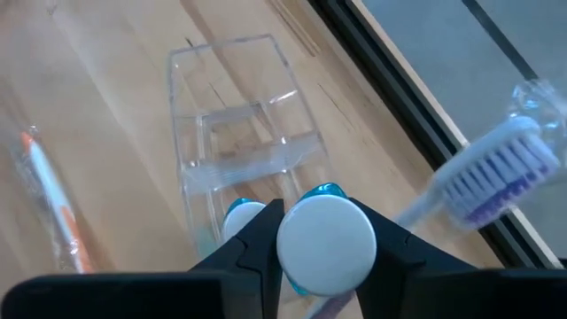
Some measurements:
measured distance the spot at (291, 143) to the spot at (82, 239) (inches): 6
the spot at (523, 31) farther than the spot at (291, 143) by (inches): 42
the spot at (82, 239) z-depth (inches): 7
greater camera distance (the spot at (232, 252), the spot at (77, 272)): spot at (77, 272)
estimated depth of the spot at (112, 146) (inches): 8
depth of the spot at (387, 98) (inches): 9
